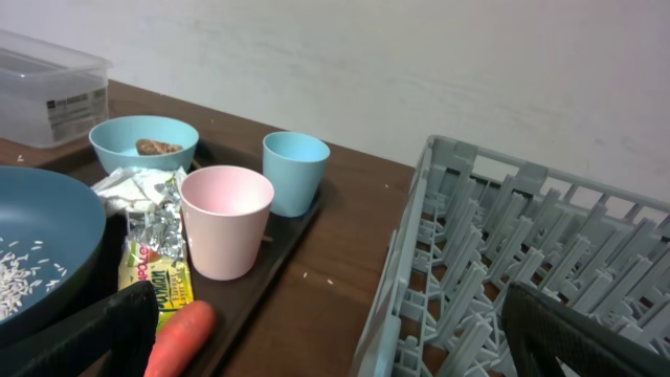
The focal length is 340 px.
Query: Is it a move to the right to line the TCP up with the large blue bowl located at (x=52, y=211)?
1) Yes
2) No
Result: 2
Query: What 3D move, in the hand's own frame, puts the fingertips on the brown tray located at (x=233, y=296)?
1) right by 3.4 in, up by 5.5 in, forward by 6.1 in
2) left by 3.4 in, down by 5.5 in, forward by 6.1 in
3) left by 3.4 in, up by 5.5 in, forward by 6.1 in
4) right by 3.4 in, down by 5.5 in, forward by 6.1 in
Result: 2
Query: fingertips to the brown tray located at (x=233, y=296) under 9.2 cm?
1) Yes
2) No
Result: 2
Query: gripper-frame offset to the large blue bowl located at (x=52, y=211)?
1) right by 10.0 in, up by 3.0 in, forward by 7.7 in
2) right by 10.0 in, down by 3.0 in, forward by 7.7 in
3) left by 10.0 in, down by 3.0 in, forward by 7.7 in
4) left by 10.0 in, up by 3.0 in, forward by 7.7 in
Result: 3
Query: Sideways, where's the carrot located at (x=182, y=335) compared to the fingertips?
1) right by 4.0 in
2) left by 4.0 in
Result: 2
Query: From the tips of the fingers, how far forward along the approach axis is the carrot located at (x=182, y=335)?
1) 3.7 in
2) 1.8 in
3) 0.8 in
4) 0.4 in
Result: 1
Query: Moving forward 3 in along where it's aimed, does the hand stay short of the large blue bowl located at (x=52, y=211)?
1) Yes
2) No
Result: 1
